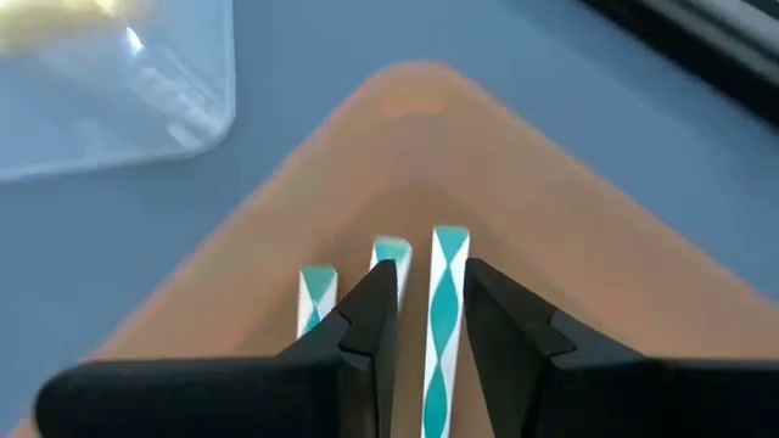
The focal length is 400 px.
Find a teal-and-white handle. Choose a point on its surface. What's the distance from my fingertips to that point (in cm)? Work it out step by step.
Where the fingertips would meet: pixel (426, 284), depth ≈ 10.9 cm
Teal-and-white handle: pixel (450, 236), depth ≈ 15.9 cm
Ahead = object depth − fingertip depth = 15.9 − 10.9 = 5.0 cm
Right of the fingertips ≈ 1.5 cm
Down from the fingertips ≈ -1.1 cm
Straight-line distance = √(ahead² + right² + down²) = √(5.0² + 1.5² + (-1.1)²) = 5.3 cm
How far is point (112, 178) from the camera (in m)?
0.183
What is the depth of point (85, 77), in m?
0.198
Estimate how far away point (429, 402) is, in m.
0.143
